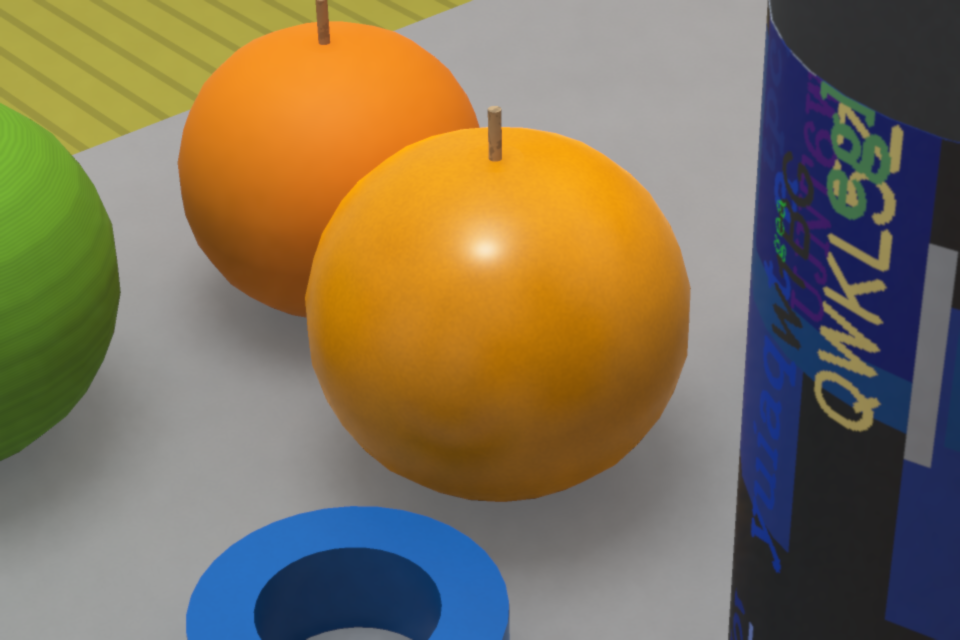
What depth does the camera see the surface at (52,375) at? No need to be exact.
roughly 15 in

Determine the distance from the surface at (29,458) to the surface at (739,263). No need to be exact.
roughly 7 in

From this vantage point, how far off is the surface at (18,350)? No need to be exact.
roughly 15 in

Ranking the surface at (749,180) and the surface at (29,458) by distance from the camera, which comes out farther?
the surface at (749,180)

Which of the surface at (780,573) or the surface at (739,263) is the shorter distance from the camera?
the surface at (780,573)

